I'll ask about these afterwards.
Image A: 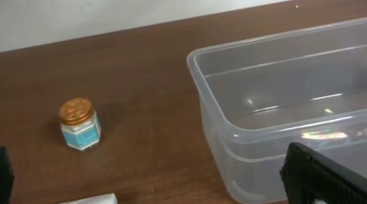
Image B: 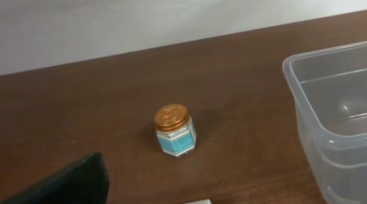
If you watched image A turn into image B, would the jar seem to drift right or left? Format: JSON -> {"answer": "right"}
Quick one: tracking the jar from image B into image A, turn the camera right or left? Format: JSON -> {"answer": "left"}
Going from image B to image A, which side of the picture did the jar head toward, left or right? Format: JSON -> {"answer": "left"}
